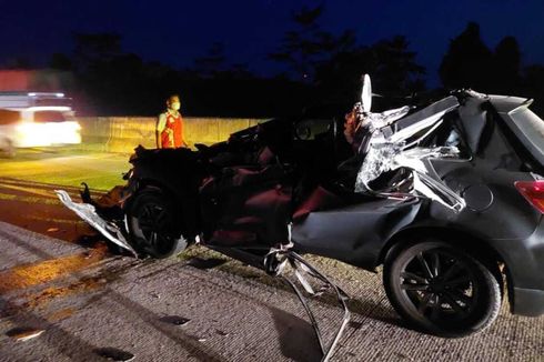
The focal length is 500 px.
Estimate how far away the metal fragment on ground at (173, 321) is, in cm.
382.4
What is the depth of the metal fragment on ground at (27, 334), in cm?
360.0
